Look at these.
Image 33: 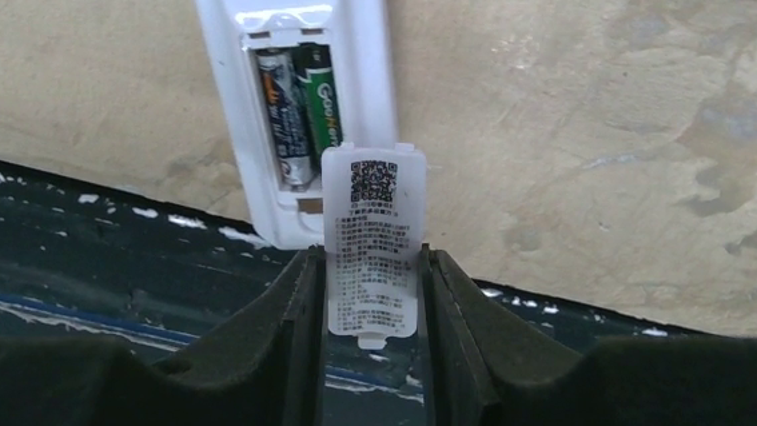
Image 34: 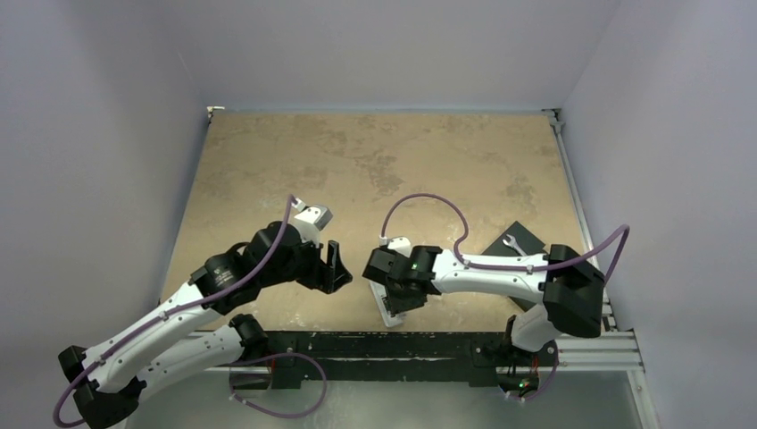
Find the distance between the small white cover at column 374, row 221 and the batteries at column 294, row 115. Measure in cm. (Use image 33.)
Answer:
4.1 cm
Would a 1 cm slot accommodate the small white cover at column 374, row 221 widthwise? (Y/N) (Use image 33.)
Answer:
N
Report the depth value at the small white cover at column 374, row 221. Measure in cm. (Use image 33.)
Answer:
14.0 cm
